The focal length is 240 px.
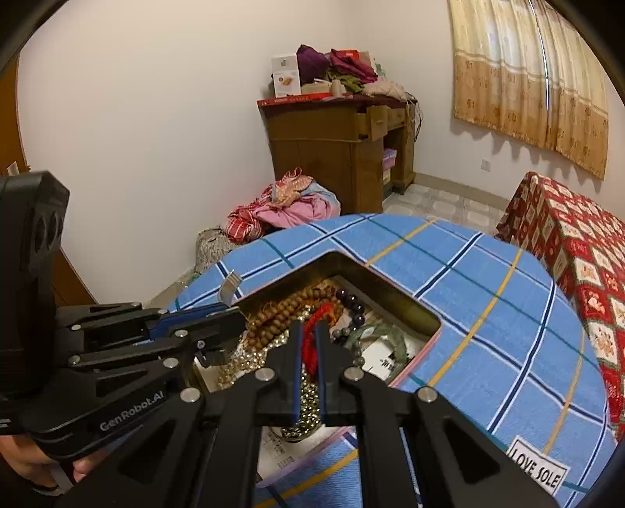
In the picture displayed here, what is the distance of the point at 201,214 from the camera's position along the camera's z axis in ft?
3.685

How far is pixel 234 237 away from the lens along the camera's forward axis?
111.2 cm

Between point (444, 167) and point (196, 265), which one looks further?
point (444, 167)

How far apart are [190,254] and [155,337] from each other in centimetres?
116.1

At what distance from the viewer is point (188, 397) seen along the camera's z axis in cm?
6.3

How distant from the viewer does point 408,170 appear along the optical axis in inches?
69.11

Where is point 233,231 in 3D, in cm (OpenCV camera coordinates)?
(-34.7, -16.9, 112.2)

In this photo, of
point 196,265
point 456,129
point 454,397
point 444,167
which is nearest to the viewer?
point 454,397

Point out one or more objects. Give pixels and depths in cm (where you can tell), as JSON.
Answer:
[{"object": "gold chain", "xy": [249, 359]}, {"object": "red cord", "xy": [312, 324]}, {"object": "open metal tin", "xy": [391, 288], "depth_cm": 21.8}, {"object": "blue plaid cloth", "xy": [488, 312], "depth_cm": 21.1}]

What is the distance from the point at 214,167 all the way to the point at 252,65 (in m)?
0.636

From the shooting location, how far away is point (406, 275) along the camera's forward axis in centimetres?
27.7

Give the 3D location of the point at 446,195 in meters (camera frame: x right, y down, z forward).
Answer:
(1.228, -0.613, 1.753)

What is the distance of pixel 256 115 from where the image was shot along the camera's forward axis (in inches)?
44.42

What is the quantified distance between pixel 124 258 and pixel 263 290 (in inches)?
39.68

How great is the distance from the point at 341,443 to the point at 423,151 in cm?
222.0

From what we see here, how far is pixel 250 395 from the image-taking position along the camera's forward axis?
0.068 m

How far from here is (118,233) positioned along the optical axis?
80.5 centimetres

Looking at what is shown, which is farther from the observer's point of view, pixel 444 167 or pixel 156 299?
pixel 444 167
